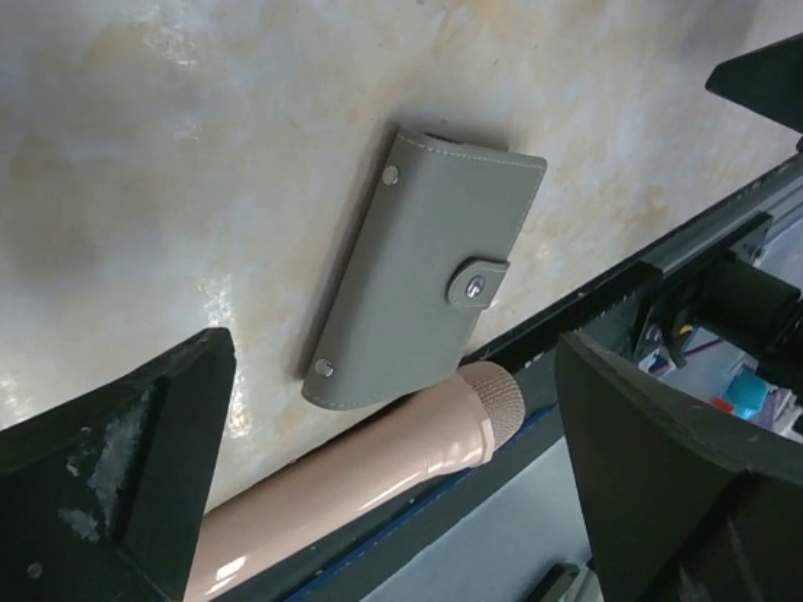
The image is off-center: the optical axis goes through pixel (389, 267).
Prompt: If the gripper's fingertips are the origin and the axes are the camera's (x right, y down, z forward), what are the gray wallet's coordinates in metres?
Response: (0.023, -0.046, 0.063)

Prompt: From the gripper's fingertips, what is the position of the pink microphone, in metres? Axes: x right, y down, z forward.
Response: (0.017, 0.059, 0.134)

